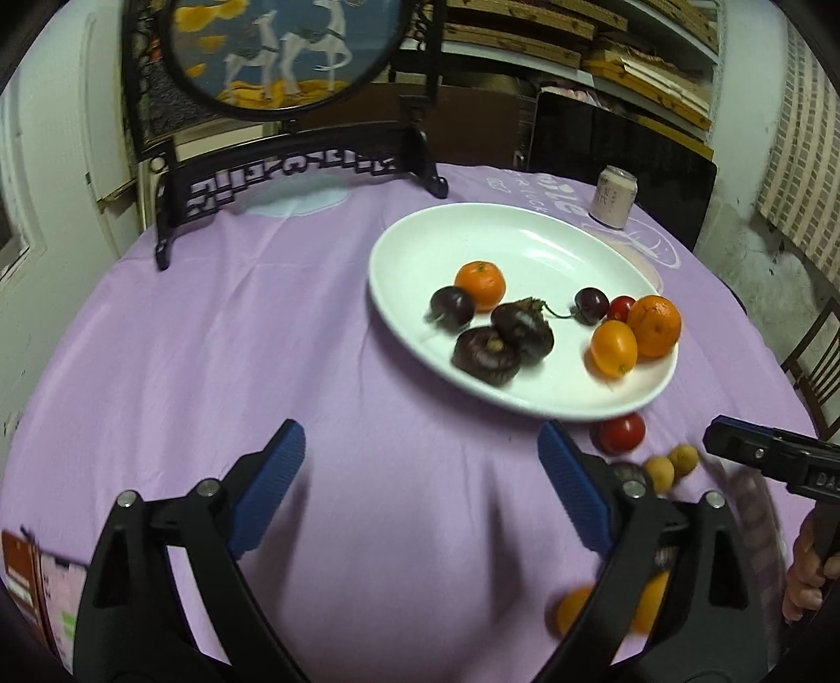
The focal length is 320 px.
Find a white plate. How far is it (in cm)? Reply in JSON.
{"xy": [546, 259], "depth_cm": 30.3}
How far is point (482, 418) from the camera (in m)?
0.181
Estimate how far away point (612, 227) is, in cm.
41.6
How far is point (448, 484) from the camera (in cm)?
15.2
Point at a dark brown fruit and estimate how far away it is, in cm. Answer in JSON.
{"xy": [482, 354], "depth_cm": 17.7}
